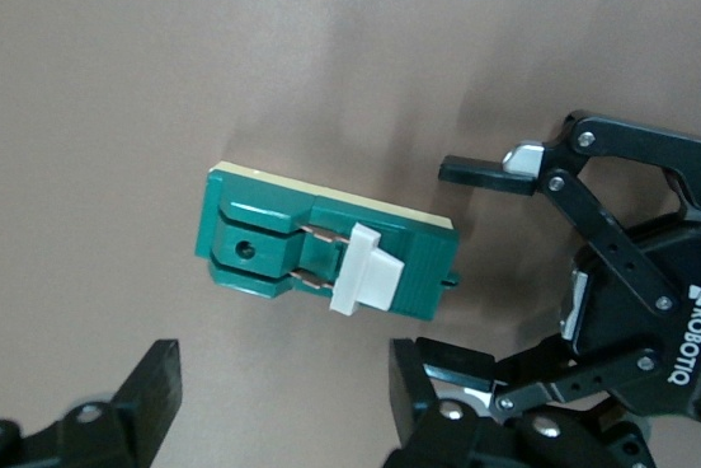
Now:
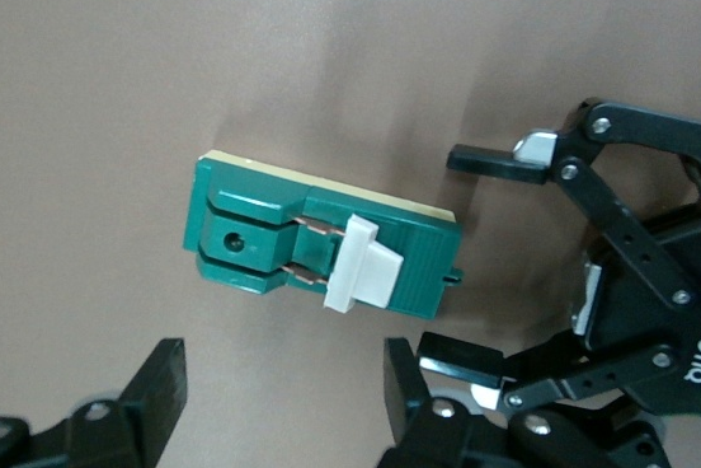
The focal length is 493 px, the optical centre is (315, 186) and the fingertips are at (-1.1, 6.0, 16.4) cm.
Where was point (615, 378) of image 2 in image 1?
[601, 381]
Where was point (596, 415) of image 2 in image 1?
[584, 416]
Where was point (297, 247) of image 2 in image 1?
[304, 253]
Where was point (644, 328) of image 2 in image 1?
[629, 333]
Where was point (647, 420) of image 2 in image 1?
[632, 421]
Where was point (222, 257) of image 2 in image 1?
[234, 264]
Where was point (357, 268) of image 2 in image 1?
[361, 274]
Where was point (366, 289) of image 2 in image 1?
[369, 293]
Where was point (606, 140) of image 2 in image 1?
[591, 153]
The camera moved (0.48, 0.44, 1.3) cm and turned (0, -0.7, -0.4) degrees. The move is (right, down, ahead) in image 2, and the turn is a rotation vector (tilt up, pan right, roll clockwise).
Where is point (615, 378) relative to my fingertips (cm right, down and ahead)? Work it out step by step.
Same point in image 1: (601, 381)
Lens distortion: small
With the camera's turn undone = (601, 381) rotated by (0, 0.7, 0.4) degrees = (608, 384)
Disparity in x = 608 − 615 = -7 px, too small to triangulate
Depth by eye ≈ 16.9 cm
Right of the camera ≈ 10.4 cm
Down from the camera ≈ 6.7 cm
Offset = (right, down, depth) − fingertips = (10.4, 6.7, 16.9) − (-1.1, 6.0, 16.4) = (11.5, 0.7, 0.5) cm
If I closed now, would that point be between the fingertips? no
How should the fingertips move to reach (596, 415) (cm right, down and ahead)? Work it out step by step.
Same point in image 1: (584, 416)
Lens distortion: small
With the camera's turn undone = (584, 416) rotated by (0, 0.7, 0.4) degrees = (590, 419)
Disparity in x = 590 − 596 = -6 px, too small to triangulate
Depth by eye ≈ 18.8 cm
Right of the camera = (x − centre x) × depth / focal length = (596 − 315) × 18.8 / 493 = 10.7 cm
Down from the camera = (y − centre y) × depth / focal length = (415 − 186) × 18.8 / 493 = 8.7 cm
Offset = (right, down, depth) − fingertips = (10.7, 8.7, 18.8) − (-1.1, 6.0, 16.4) = (11.8, 2.7, 2.4) cm
If I closed now, would that point be between the fingertips? no
